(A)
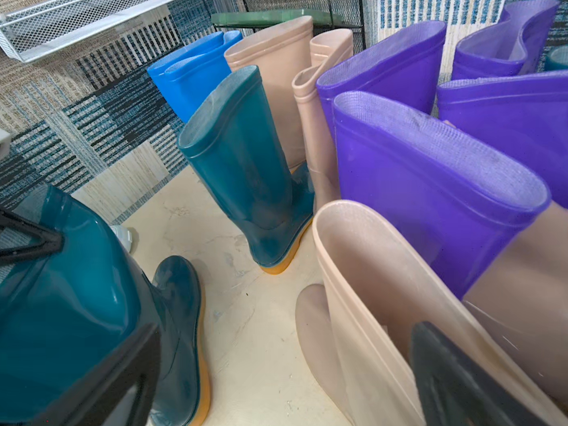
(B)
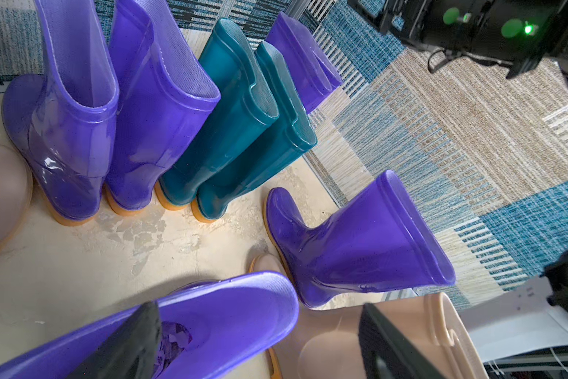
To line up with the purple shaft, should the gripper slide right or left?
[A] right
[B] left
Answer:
[B]
